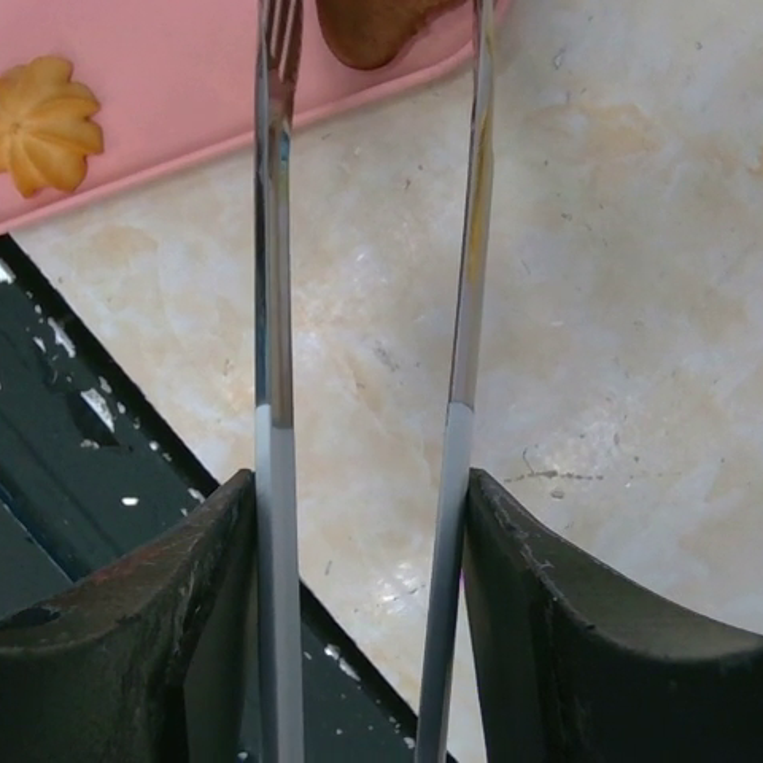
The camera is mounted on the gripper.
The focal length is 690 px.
The depth at the pink tray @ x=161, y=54 is 22.0 centimeters.
Relative to the end effector, the pink tray falls on the left.
